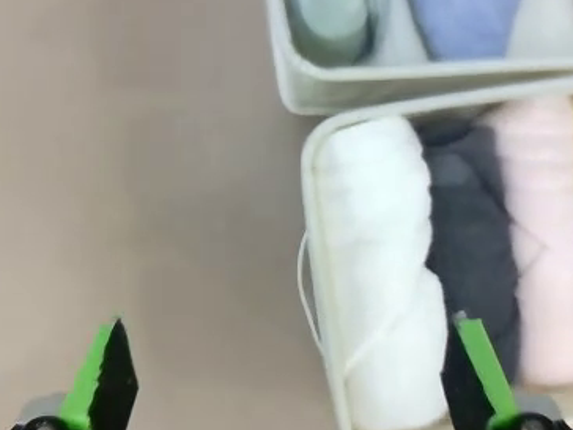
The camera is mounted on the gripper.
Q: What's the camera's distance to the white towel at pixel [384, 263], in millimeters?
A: 343
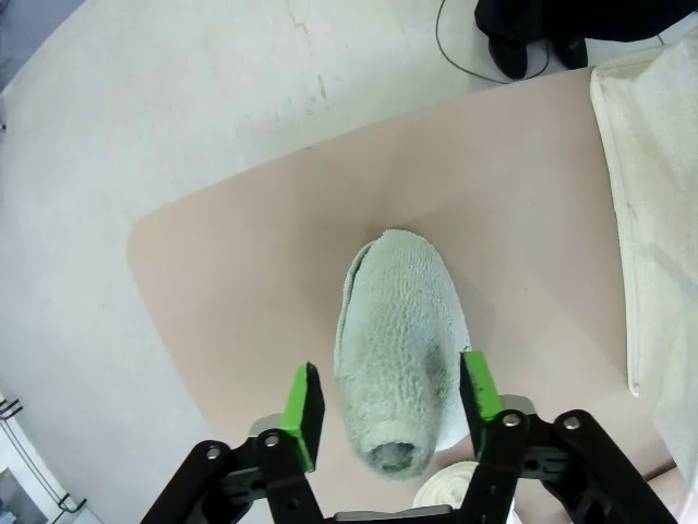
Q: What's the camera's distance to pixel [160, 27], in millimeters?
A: 1119
